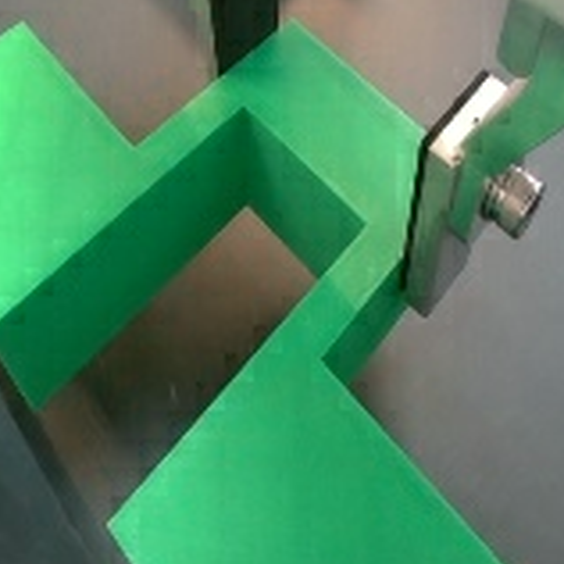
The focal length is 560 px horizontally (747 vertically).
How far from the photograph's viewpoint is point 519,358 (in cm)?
18.2

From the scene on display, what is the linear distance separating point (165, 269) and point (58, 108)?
4.4 centimetres

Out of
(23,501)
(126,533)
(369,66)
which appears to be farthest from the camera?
(369,66)

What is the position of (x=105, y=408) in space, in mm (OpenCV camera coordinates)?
(-55, 30, 174)

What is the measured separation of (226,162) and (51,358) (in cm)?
6.3

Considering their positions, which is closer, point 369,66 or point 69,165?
point 69,165

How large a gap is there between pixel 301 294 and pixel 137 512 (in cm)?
9.8

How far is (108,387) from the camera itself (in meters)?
0.177

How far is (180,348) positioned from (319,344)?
0.074 metres

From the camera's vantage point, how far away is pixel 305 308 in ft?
0.417

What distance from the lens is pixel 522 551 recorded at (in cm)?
15.5

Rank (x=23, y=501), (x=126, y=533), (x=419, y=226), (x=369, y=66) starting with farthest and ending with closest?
(x=369, y=66) > (x=23, y=501) > (x=419, y=226) > (x=126, y=533)

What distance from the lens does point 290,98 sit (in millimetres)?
159

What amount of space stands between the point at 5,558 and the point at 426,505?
0.102 m

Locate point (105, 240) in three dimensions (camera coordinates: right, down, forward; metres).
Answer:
(-0.044, -0.008, 0.141)

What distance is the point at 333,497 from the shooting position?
0.107 metres

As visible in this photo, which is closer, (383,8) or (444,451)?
(444,451)

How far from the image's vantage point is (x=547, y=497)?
16.2 centimetres

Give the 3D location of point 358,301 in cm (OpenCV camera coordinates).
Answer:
(1.8, 0.3, 12.8)

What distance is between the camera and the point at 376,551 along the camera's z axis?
0.338 feet

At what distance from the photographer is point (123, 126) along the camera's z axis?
0.738ft

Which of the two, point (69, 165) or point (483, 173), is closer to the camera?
point (483, 173)

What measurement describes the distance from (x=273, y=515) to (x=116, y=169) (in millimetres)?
81
